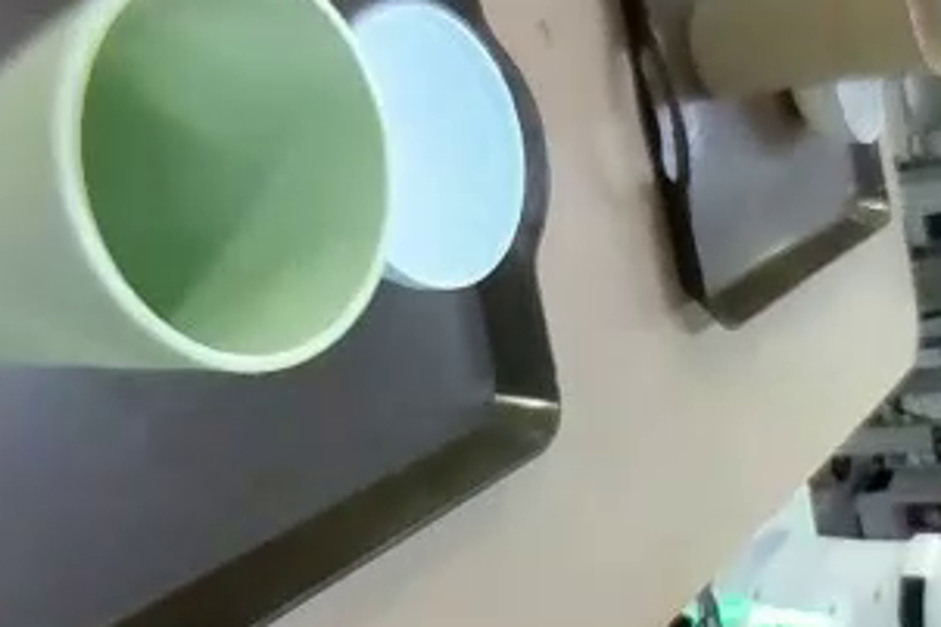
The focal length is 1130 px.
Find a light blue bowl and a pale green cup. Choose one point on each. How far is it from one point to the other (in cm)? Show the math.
Light blue bowl: pixel (440, 85), depth ≈ 43.2 cm
Pale green cup: pixel (157, 194), depth ≈ 28.1 cm
Gap across the image ≈ 8.4 cm
Depth gap = 43.2 − 28.1 = 15.1 cm
Straight-line distance = √(gap across the image² + depth gap²) = √(8.4² + 15.1²) = 17.3 cm
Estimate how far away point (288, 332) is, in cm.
23.4
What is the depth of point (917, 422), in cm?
278.5
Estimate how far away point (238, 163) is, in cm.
26.8
